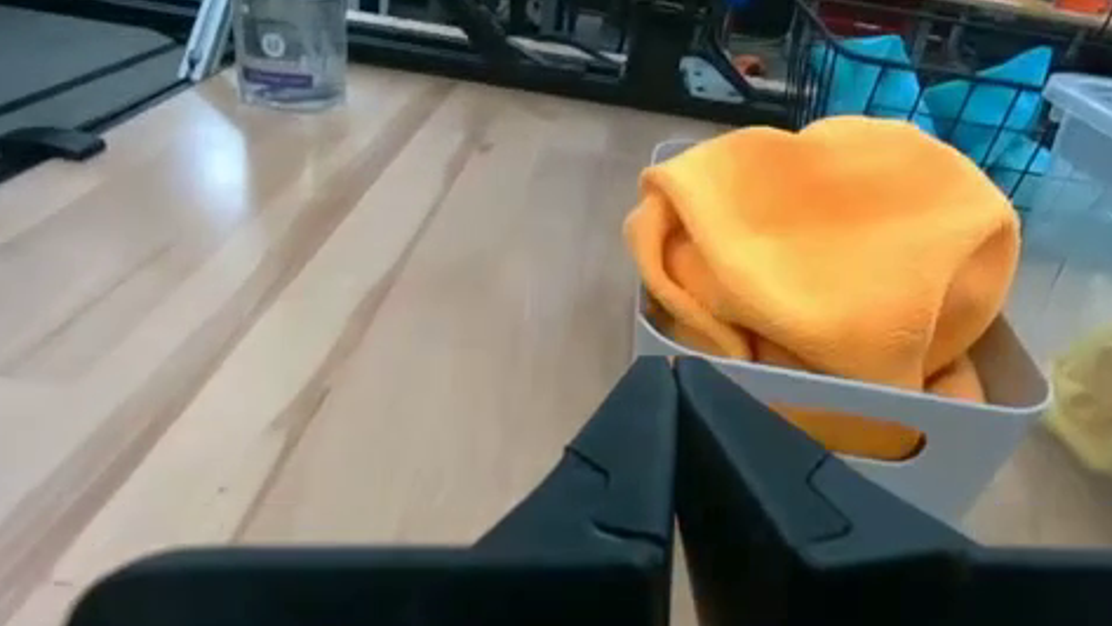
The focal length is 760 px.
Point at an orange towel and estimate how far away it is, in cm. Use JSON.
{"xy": [821, 238], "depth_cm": 27.8}
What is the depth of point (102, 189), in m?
0.43
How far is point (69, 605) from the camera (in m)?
0.21
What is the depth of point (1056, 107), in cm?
35.9
